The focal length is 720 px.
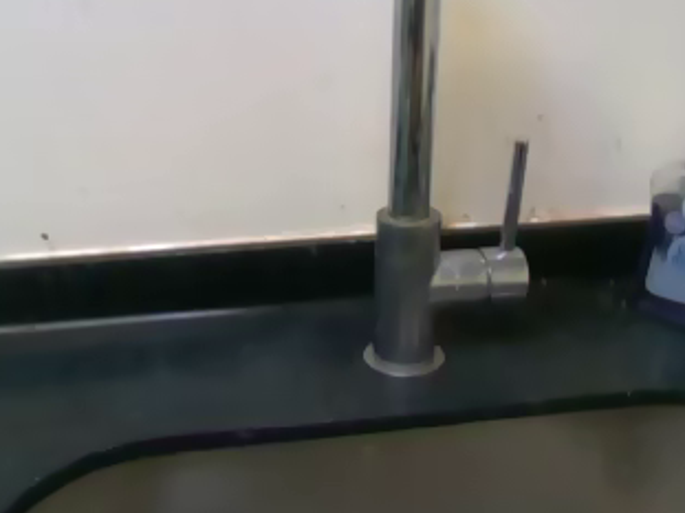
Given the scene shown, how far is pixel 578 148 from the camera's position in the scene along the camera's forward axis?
469 mm

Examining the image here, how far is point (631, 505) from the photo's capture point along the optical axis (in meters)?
0.310

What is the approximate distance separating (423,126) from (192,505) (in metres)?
0.202

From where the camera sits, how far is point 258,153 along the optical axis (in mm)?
452

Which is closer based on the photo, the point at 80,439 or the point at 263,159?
the point at 80,439

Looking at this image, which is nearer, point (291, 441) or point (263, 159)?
point (291, 441)

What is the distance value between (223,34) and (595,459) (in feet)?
1.008

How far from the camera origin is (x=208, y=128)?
0.447 meters

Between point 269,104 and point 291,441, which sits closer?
point 291,441

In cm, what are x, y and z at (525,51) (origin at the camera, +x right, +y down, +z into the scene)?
(10.9, -12.3, 44.2)

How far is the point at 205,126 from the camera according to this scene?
0.447 meters

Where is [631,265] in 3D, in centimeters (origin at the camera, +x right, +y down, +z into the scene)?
(18.2, 0.6, 46.0)

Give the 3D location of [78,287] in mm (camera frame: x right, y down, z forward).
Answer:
(-162, 19, 433)

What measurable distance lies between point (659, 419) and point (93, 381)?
0.926 ft

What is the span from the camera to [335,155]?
45.7 cm

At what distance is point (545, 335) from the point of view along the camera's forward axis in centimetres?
39.4

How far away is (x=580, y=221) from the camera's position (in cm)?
45.6

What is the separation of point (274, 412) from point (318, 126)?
0.189 metres

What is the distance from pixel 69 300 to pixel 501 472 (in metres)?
0.275

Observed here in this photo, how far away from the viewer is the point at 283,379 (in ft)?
1.208

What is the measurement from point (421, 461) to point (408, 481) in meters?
0.011
